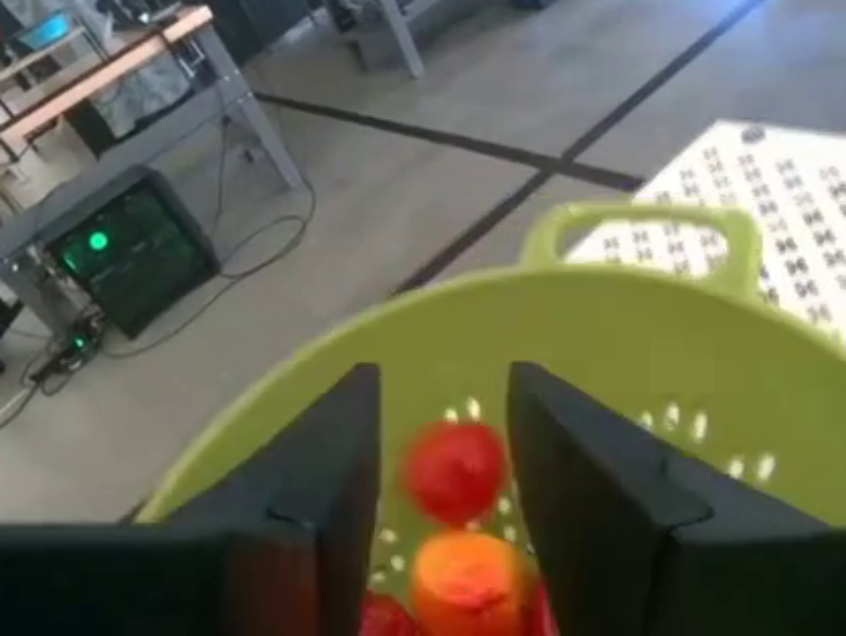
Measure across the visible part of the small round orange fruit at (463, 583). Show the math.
True size ≈ 2.3 cm
Edges: (411, 583), (525, 583)
Apparent size = 525 − 411 = 114 px
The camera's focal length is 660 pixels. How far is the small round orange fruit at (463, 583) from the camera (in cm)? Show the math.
Depth = focal length × true size ÷ apparent size = 660 × 2.3 ÷ 114 = 13.3 cm
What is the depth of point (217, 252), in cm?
300.2
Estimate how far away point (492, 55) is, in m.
3.34
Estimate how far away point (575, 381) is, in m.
0.15
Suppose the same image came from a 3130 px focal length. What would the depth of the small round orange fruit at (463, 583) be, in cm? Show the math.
Depth = focal length × true size ÷ apparent size = 3130 × 2.3 ÷ 114 = 63.1 cm
